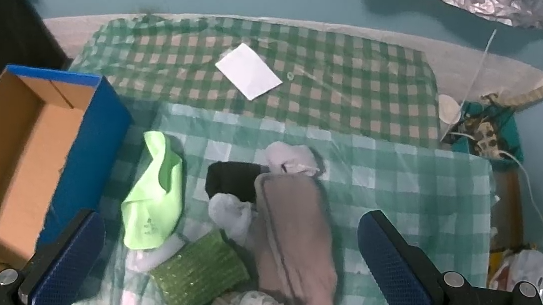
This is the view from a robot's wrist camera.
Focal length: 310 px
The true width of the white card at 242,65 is 114 mm.
